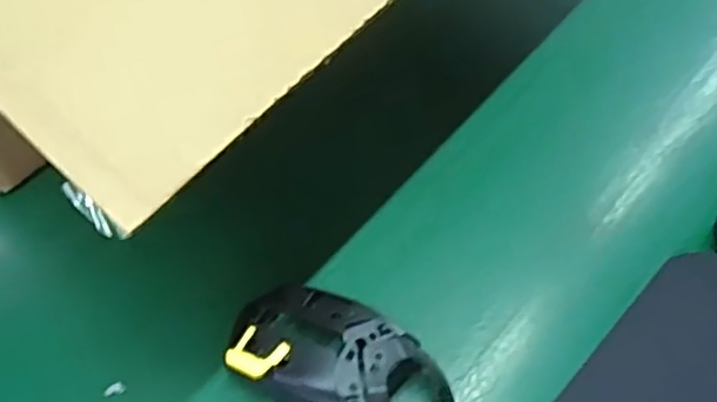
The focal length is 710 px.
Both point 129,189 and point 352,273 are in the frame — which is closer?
point 129,189

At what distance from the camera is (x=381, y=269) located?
1.317 ft

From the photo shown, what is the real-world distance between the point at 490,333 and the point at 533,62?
0.202 meters

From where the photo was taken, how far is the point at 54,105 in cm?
25.2

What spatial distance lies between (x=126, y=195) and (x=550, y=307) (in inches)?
9.13

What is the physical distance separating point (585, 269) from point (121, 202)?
25.7 cm

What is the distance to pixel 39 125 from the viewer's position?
246 millimetres

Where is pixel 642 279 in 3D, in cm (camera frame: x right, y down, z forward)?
(14.8, 4.1, 38.3)

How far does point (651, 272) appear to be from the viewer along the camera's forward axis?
0.385 meters

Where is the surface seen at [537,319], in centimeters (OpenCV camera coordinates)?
(9.3, 6.2, 37.5)

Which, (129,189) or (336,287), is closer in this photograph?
(129,189)

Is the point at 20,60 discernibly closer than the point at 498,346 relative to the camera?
Yes

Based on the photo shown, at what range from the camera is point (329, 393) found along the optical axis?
328mm

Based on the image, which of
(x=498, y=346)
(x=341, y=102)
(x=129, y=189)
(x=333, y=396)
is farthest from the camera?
(x=341, y=102)

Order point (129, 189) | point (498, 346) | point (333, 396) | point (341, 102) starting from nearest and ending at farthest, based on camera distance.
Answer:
point (129, 189)
point (333, 396)
point (498, 346)
point (341, 102)

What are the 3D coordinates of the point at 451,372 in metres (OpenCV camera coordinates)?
(0.047, 0.087, 0.364)

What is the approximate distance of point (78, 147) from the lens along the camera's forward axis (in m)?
0.249

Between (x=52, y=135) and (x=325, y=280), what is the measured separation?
184mm

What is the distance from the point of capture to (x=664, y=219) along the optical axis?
0.411 metres

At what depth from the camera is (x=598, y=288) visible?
0.383 meters

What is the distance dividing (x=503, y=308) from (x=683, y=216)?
118 millimetres

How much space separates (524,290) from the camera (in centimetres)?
39.0

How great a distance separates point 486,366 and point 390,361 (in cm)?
5.9
